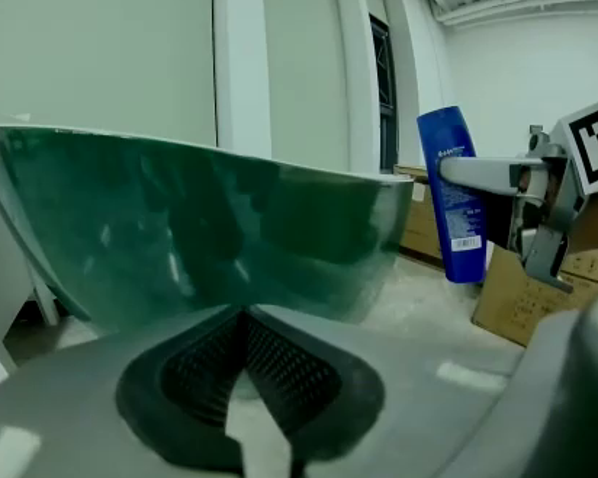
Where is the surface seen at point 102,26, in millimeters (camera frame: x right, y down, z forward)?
(-767, -875, 399)

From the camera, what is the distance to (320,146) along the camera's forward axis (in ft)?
4.351

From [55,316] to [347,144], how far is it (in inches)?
74.30

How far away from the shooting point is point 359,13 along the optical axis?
3.524 ft

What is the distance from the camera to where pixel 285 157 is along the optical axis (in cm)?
118.2

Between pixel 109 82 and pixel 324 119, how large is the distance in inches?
47.82

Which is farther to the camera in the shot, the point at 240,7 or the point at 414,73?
the point at 414,73

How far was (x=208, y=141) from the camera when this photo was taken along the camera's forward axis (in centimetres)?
90.6

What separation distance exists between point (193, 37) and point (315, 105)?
0.803 m

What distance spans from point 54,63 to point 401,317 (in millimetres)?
1743

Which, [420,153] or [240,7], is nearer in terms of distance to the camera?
[240,7]

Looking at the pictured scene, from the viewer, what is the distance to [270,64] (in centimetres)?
95.1

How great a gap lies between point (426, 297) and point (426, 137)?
0.951 metres

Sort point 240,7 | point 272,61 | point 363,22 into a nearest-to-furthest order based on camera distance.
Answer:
point 240,7, point 272,61, point 363,22

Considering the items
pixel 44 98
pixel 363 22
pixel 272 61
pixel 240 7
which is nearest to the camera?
pixel 44 98

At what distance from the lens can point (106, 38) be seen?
43.7cm

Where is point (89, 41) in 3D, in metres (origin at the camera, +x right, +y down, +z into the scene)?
(-0.810, -0.795, 0.393)

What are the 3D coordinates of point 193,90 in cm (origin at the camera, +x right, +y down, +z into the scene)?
(-45.6, -67.8, 77.7)

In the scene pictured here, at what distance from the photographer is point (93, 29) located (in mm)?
381

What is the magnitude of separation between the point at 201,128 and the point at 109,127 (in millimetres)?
418

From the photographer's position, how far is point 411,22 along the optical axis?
147.4cm

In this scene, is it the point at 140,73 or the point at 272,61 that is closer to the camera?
the point at 140,73

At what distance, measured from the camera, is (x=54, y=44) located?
296 millimetres
